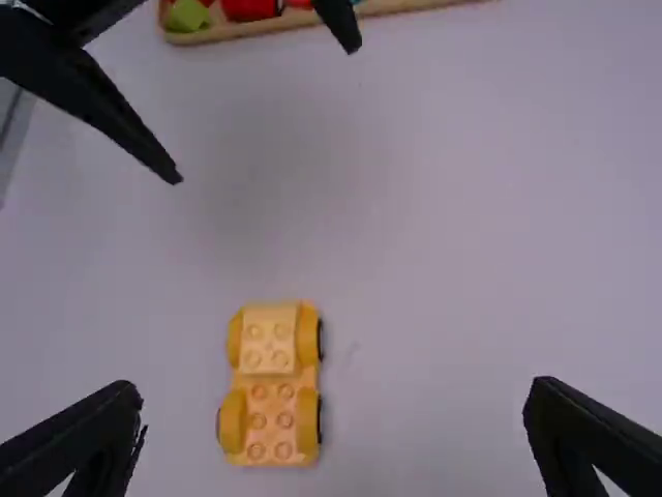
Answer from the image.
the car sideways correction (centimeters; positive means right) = -3.7
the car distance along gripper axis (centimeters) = 11.0
